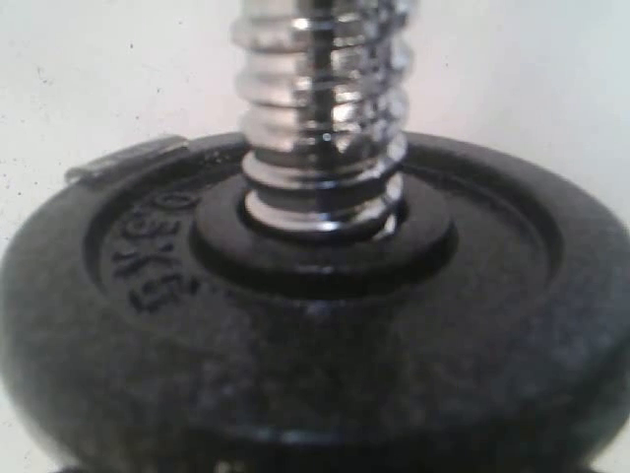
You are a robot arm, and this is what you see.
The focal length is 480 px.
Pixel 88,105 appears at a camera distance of 19.3 centimetres.
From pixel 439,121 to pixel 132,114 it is 12.1 centimetres.
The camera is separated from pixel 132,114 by 19.2 centimetres.
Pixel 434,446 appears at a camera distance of 6.4 centimetres.
